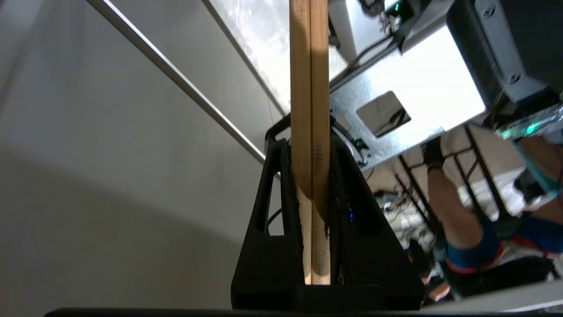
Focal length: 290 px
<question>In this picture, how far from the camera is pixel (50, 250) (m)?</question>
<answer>0.199 m</answer>
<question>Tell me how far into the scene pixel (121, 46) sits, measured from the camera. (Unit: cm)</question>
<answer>36.9 cm</answer>
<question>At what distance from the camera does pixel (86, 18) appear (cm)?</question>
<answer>33.8 cm</answer>
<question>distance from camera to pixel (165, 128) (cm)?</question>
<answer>37.8 cm</answer>
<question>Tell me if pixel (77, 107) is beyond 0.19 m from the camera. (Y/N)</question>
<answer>Y</answer>
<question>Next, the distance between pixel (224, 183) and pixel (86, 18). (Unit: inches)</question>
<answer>10.8 in</answer>
